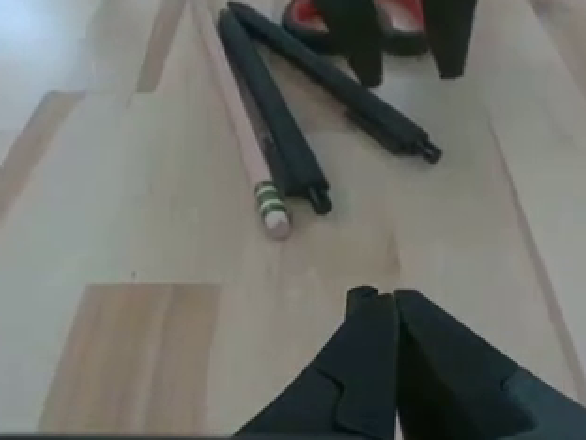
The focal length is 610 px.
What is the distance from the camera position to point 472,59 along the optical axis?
0.269 meters

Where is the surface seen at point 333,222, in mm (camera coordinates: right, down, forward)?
(13, 1, 194)

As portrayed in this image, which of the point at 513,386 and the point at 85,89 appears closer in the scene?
the point at 513,386

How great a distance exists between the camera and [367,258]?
182mm

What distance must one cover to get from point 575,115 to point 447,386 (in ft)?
0.663

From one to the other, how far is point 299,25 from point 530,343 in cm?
17.8

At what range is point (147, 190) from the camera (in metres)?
0.206

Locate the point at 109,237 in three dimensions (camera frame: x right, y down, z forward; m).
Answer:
(-0.056, 0.005, 0.190)

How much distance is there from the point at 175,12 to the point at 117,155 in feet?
0.378

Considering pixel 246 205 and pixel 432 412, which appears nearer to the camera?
pixel 432 412

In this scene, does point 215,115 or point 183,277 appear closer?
point 183,277

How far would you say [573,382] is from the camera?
0.150 m

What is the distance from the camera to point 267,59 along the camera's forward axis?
0.879 ft

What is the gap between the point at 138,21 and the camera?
296 mm

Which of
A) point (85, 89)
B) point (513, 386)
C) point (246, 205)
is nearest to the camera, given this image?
point (513, 386)

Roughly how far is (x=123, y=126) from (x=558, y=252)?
6.31 inches

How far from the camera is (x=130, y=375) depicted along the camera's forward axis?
155 millimetres

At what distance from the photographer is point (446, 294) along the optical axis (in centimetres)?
17.2

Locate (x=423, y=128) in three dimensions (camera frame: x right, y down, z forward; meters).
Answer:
(0.050, -0.035, 0.230)

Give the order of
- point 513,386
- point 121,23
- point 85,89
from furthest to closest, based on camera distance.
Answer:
1. point 121,23
2. point 85,89
3. point 513,386

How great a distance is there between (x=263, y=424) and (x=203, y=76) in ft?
0.709

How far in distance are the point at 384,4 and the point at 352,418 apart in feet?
0.888

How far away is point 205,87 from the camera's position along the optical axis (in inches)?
9.93
